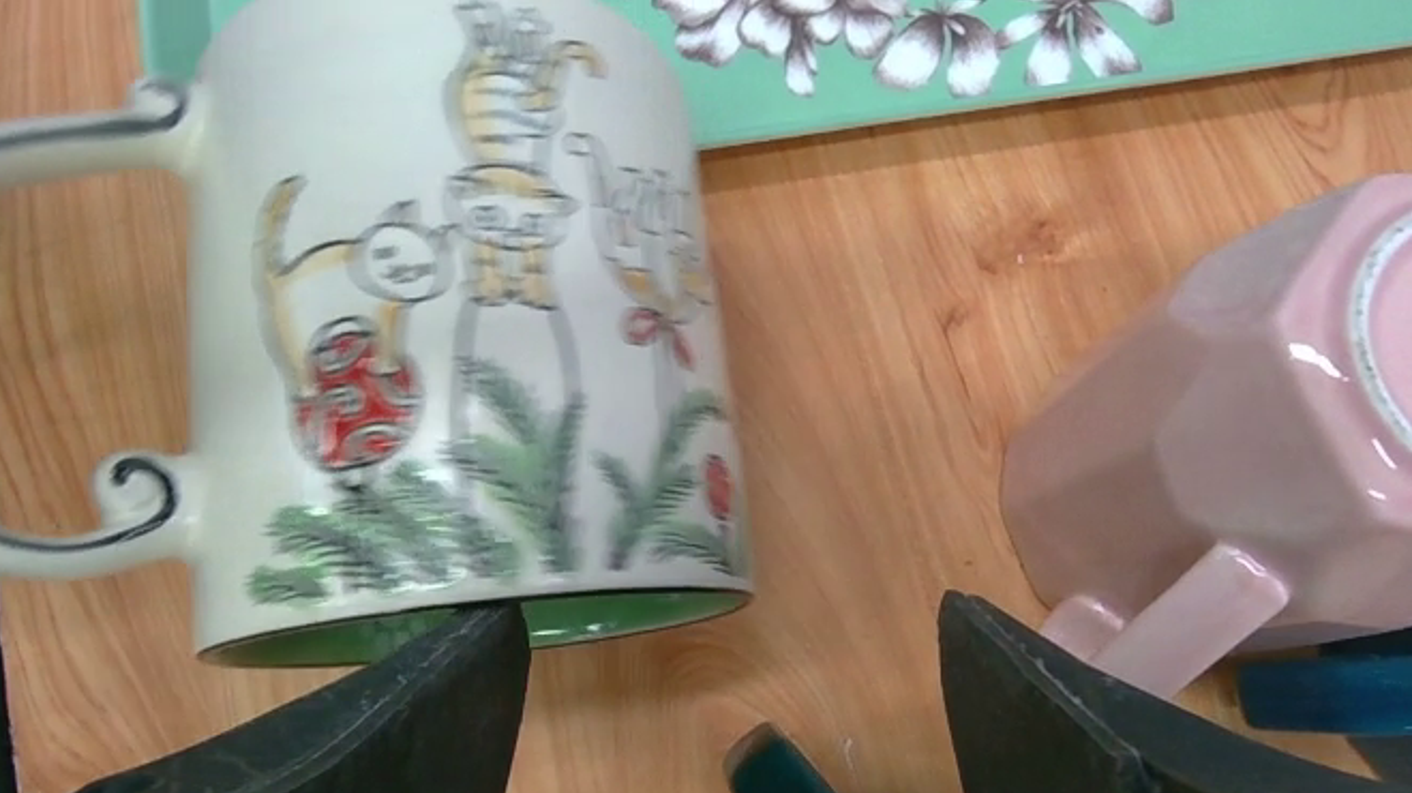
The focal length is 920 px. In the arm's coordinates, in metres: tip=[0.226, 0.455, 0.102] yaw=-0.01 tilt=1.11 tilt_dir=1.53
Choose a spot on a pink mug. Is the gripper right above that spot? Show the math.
Pink mug: pixel (1342, 449)
Spot straight below the gripper: (704, 658)
Error right in the picture ~ 0.093 m
Error up in the picture ~ 0.022 m
Picture right, in the arm's axes = (cos(yaw), sin(yaw)) = (cos(-0.01), sin(-0.01)) = (1.000, -0.010)
Picture up, in the arm's axes = (-sin(yaw), cos(yaw)) = (0.010, 1.000)
Move = error right * picture right + error up * picture up = 0.093 * (1.000, -0.010) + 0.022 * (0.010, 1.000) = (0.093, 0.021) m
Goal = tip + move = (0.226, 0.455) + (0.093, 0.021) = (0.319, 0.476) m
Distance to move = sqrt(0.093**2 + 0.021**2) = 0.095 m
Lined up (within 0.02 m)? 0.095 >= 0.02, so no
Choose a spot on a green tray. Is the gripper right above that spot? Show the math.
Green tray: pixel (1057, 46)
Spot straight below the gripper: (704, 658)
Error right in the picture ~ 0.100 m
Error up in the picture ~ 0.173 m
Picture right, in the arm's axes = (cos(yaw), sin(yaw)) = (cos(-0.01), sin(-0.01)) = (1.000, -0.010)
Picture up, in the arm's axes = (-sin(yaw), cos(yaw)) = (0.010, 1.000)
Move = error right * picture right + error up * picture up = 0.100 * (1.000, -0.010) + 0.173 * (0.010, 1.000) = (0.102, 0.172) m
Goal = tip + move = (0.226, 0.455) + (0.102, 0.172) = (0.328, 0.627) m
Distance to move = sqrt(0.102**2 + 0.172**2) = 0.200 m
Lined up (within 0.02 m)? 0.200 >= 0.02, so no
